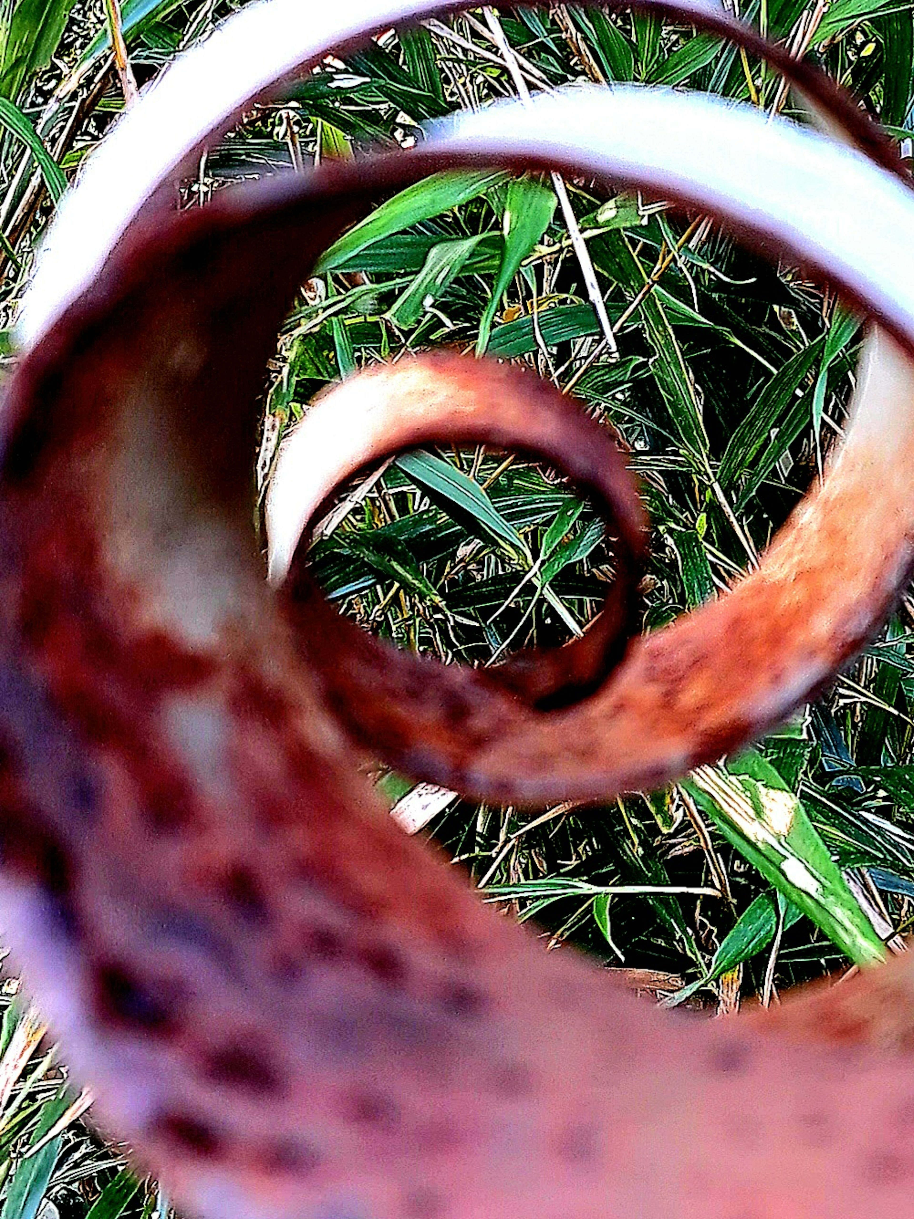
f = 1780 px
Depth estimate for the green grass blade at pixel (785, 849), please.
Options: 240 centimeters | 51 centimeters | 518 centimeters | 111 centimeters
51 centimeters
